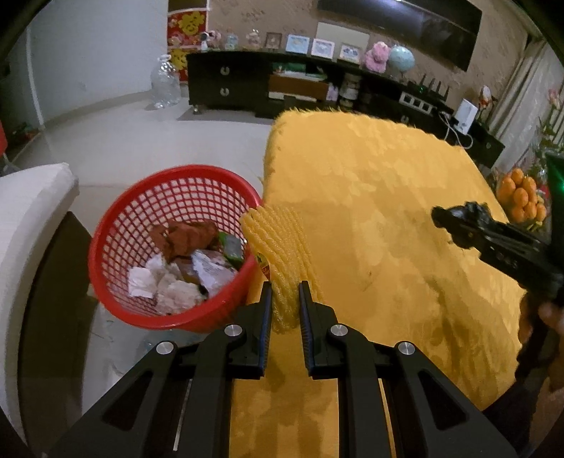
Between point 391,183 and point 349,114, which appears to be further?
point 349,114

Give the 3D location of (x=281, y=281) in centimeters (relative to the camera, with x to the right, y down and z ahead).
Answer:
(0.0, 2.8, 11.8)

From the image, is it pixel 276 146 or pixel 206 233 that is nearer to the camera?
pixel 206 233

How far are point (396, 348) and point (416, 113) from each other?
1461 mm

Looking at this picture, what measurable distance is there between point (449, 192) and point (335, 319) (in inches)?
16.87

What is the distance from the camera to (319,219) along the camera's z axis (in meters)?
0.253

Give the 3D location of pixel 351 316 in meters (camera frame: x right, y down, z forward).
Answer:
(0.064, 0.081, 0.184)

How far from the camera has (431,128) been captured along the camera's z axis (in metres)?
1.076

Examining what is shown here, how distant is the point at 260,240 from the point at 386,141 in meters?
0.435

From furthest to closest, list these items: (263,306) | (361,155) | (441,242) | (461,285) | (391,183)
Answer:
(361,155)
(391,183)
(441,242)
(461,285)
(263,306)

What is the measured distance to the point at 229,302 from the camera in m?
0.169

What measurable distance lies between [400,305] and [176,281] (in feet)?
0.883

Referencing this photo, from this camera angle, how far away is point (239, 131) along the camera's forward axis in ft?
3.678

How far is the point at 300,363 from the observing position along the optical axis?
0.507ft

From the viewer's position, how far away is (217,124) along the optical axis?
116.1 cm

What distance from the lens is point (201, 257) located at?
270 millimetres

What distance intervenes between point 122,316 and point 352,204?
0.287 metres

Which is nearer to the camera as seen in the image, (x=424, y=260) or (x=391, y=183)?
(x=424, y=260)

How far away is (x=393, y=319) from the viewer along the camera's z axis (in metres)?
0.185

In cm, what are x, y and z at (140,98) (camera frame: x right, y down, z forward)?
(-129.4, -121.0, 144.6)

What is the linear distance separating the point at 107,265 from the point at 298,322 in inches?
8.86

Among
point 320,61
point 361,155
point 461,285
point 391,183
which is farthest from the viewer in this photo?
point 320,61

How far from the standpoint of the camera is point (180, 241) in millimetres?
260
